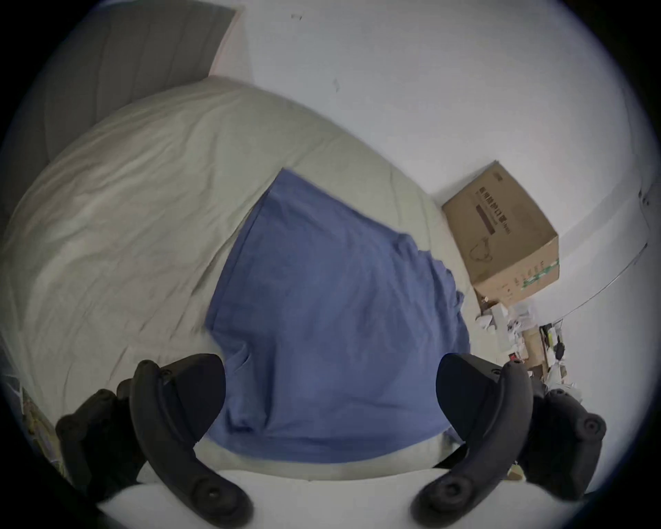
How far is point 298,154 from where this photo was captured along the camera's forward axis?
1.486 feet

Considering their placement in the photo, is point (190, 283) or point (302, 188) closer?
point (190, 283)

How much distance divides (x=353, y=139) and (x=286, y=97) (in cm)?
38.4

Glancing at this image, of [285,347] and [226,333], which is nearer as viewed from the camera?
[226,333]

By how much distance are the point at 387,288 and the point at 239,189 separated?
335 millimetres

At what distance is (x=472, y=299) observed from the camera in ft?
2.229

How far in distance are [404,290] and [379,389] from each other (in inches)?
8.75

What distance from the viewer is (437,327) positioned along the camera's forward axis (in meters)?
0.423

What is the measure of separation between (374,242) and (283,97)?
82.4 centimetres

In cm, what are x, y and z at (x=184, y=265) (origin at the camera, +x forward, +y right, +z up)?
(19.8, -18.1, 0.0)

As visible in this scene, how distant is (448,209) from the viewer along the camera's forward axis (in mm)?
1047

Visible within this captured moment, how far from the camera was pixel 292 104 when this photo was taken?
0.660 m

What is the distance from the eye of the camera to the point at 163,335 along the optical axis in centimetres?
15.0

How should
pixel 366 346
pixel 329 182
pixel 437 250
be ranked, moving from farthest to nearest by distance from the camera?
pixel 437 250 > pixel 329 182 > pixel 366 346

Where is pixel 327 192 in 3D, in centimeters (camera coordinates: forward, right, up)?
(43.3, -0.8, 16.9)

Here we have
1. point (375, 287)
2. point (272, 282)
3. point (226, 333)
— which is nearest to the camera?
point (226, 333)

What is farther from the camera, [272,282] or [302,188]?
[302,188]

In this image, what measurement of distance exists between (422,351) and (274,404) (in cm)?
30.9

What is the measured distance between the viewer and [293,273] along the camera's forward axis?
0.284 meters

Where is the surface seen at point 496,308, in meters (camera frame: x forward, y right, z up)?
(0.813, 0.917, -0.240)

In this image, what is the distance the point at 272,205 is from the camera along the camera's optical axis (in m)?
0.323

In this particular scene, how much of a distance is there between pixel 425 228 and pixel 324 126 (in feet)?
1.897

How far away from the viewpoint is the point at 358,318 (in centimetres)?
31.1
